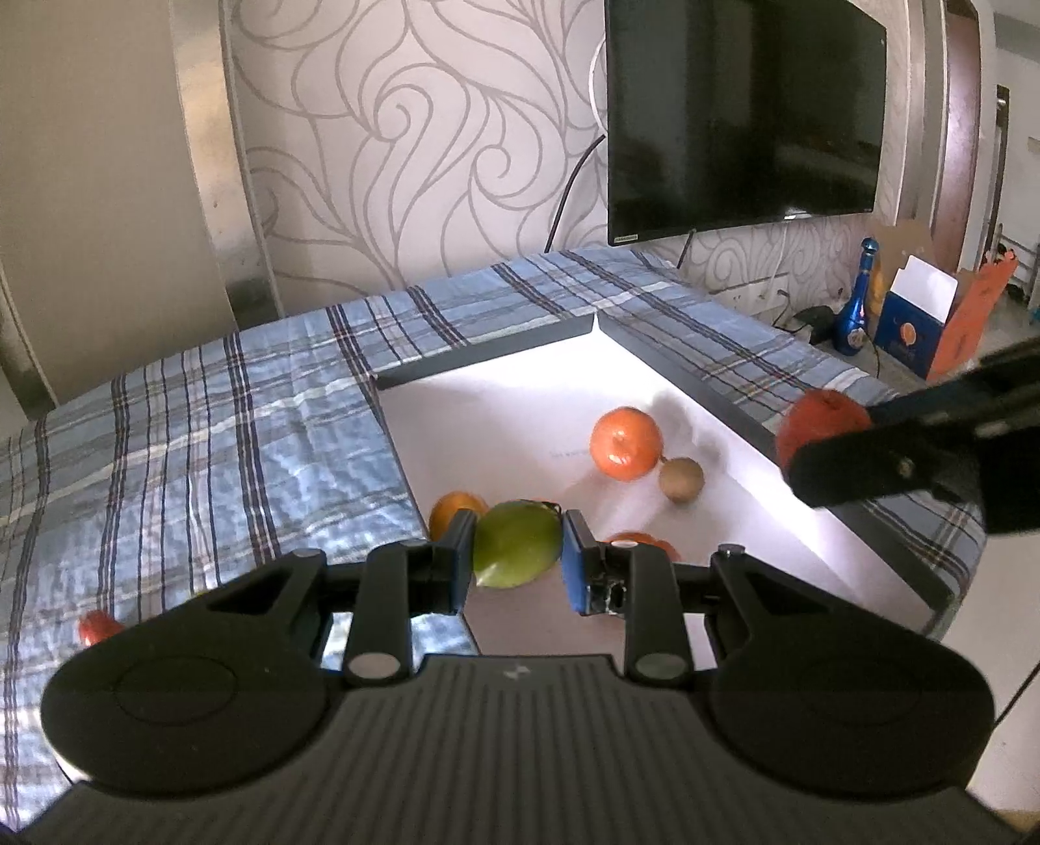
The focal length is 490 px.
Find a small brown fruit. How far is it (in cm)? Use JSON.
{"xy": [680, 480], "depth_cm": 23.5}
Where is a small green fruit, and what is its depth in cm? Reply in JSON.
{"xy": [518, 541], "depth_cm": 14.5}
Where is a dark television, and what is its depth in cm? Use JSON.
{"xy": [745, 112], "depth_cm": 62.9}
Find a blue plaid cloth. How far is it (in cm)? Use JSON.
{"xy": [247, 447], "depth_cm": 31.5}
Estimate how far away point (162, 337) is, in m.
0.450
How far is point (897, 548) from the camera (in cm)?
16.1
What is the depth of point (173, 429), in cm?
33.4
